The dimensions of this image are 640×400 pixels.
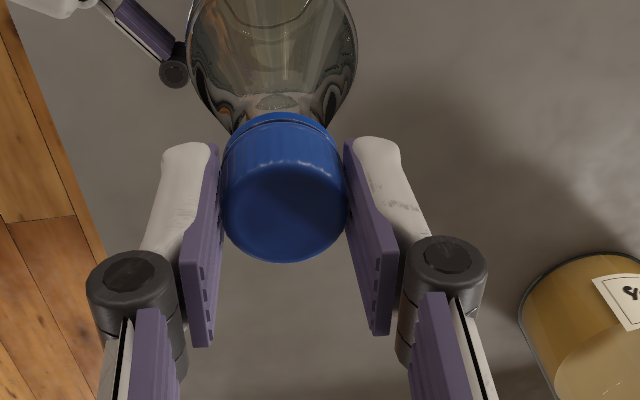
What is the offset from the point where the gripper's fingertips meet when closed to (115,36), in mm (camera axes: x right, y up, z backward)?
(-114, 101, -206)

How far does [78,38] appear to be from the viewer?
1.117 feet

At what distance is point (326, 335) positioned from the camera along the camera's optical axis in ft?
1.679

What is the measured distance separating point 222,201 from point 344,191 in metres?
0.028

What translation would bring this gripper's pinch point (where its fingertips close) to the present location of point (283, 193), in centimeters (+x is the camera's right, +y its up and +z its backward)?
(0.0, 0.5, 0.6)

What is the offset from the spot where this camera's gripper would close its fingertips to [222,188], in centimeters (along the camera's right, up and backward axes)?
(-1.4, 0.6, 0.4)

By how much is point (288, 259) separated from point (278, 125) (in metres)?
0.033

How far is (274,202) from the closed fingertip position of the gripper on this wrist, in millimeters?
6

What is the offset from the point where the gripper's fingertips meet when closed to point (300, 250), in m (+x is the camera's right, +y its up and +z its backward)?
(0.003, -0.009, -0.004)

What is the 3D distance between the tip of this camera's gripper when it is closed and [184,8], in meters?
0.242

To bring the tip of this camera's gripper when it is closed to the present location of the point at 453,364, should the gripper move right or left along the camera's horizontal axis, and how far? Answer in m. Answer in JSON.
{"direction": "right", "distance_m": 0.028}

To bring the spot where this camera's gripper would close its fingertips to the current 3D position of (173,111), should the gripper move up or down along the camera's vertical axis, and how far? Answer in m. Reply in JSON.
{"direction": "up", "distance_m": 0.061}

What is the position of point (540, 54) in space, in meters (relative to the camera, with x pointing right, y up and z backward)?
(0.144, 0.095, -0.374)

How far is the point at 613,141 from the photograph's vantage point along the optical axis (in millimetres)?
419

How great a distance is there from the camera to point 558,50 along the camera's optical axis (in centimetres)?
37.3

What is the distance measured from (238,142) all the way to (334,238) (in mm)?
33

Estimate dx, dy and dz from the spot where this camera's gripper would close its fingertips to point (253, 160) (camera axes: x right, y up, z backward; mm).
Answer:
(-7, 12, 7)

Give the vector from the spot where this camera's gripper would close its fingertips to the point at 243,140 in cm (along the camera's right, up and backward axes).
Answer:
(-1.0, 1.8, -0.2)

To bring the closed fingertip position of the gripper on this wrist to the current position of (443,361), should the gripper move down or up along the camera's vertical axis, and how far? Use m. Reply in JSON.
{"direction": "down", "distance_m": 0.021}

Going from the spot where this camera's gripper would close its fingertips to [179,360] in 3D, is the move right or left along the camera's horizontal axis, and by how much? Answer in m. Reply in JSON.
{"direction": "left", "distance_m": 0.018}
